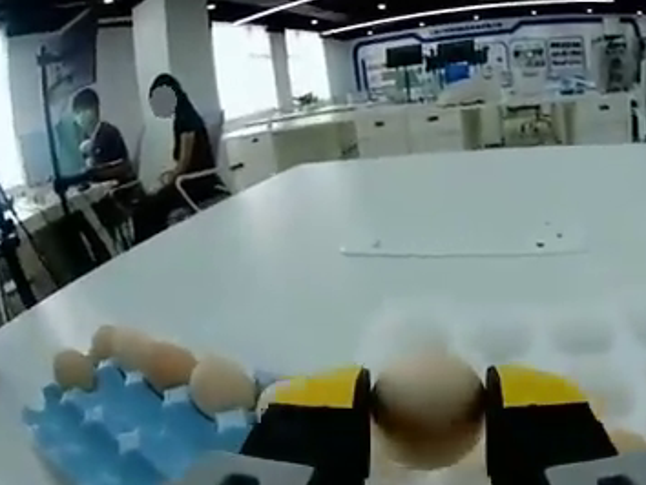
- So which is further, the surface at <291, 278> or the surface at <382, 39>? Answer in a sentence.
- From the camera's viewpoint, the farther of the surface at <291, 278> and the surface at <382, 39> is the surface at <382, 39>.
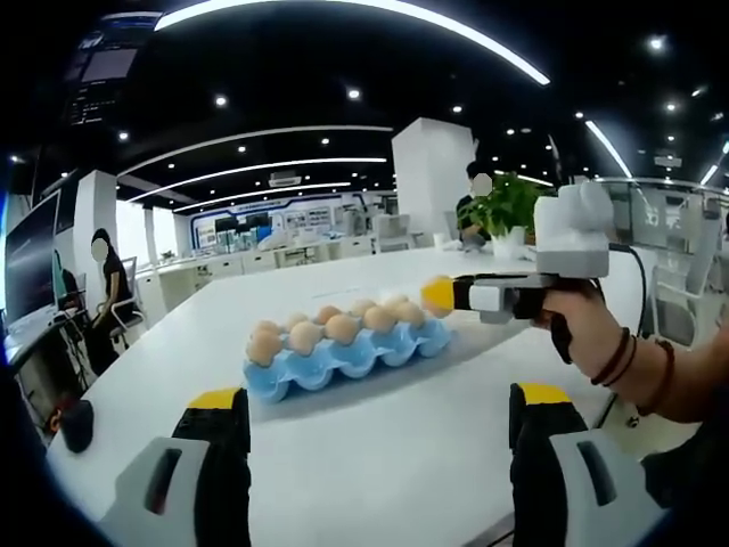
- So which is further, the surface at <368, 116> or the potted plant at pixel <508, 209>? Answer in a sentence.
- From the camera's viewpoint, the farther of the surface at <368, 116> and the potted plant at pixel <508, 209> is the surface at <368, 116>.
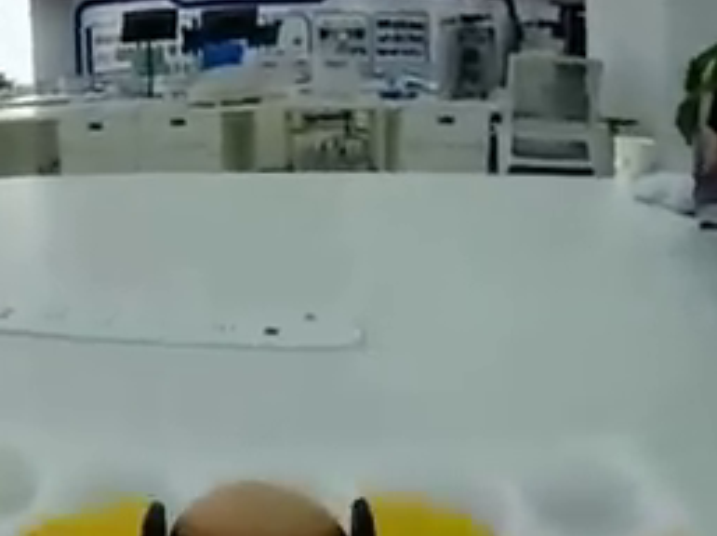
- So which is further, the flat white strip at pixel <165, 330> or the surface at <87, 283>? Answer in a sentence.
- From the camera's viewpoint, the farther of the flat white strip at pixel <165, 330> and the surface at <87, 283> is the surface at <87, 283>.
